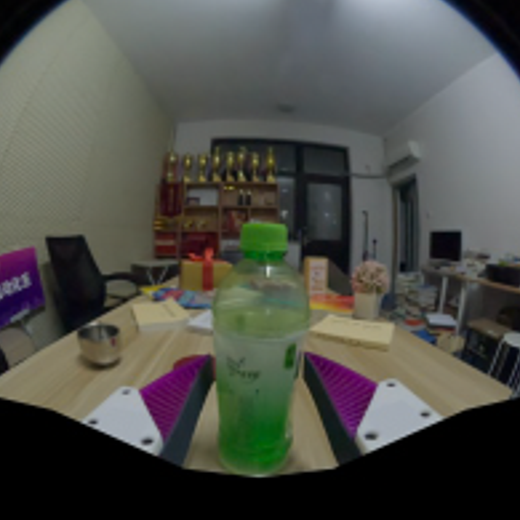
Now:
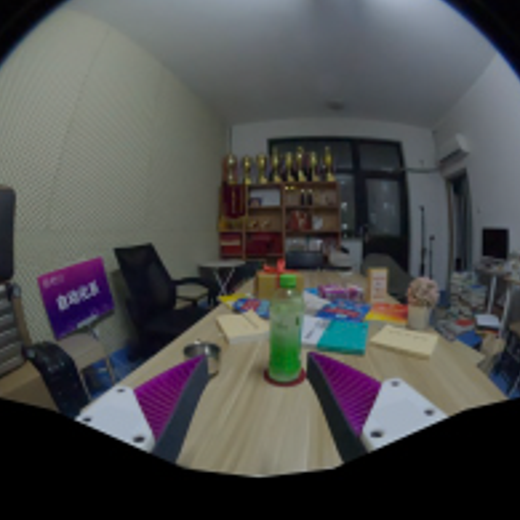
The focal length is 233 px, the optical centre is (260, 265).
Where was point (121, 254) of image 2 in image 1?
[52, 244]
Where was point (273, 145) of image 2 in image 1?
[216, 144]
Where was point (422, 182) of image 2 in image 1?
[367, 188]
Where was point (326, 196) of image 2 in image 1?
[265, 197]
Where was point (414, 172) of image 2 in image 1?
[359, 177]
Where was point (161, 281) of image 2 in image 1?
[90, 275]
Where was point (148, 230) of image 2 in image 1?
[81, 223]
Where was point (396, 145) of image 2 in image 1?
[342, 150]
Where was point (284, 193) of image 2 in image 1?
[222, 193]
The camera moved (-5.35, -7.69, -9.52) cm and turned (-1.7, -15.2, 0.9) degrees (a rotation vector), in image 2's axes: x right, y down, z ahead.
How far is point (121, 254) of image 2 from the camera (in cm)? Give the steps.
In image 1: (52, 244)
Lens distortion: too large to triangulate
Estimated depth ≈ 141.0 cm
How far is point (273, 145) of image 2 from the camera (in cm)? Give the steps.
In image 1: (216, 144)
Lens distortion: too large to triangulate
Estimated depth ≈ 355.6 cm
